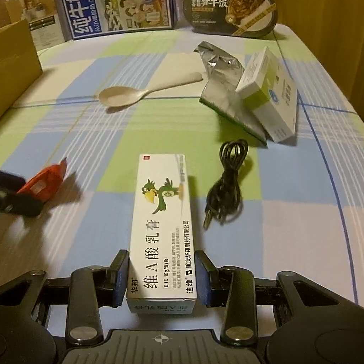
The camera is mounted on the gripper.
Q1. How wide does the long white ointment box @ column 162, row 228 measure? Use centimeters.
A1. About 3.5 cm.

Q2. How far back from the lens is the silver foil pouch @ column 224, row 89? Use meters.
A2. It's roughly 0.252 m from the lens.

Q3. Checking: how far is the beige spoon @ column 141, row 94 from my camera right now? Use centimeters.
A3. I'd estimate 35.7 cm.

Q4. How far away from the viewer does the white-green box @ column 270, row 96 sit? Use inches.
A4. The depth is 9.3 in.

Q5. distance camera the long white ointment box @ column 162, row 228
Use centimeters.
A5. Close to 15.1 cm.

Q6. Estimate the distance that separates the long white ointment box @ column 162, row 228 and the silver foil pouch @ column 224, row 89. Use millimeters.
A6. That's roughly 174 mm.

